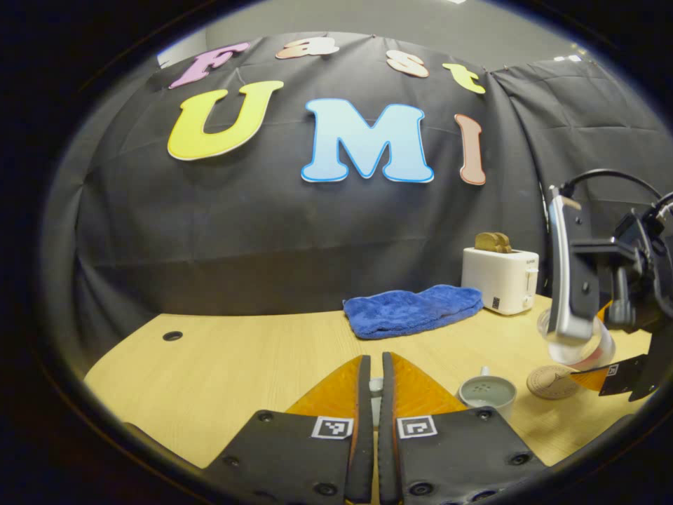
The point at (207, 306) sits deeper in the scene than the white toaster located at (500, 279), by 11.6 centimeters.
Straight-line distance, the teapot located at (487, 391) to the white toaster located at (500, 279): 41.8 centimeters.
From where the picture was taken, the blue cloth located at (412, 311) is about 52.9 centimeters away.
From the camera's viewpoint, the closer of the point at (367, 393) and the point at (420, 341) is the point at (367, 393).
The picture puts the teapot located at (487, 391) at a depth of 16.2 centimeters.
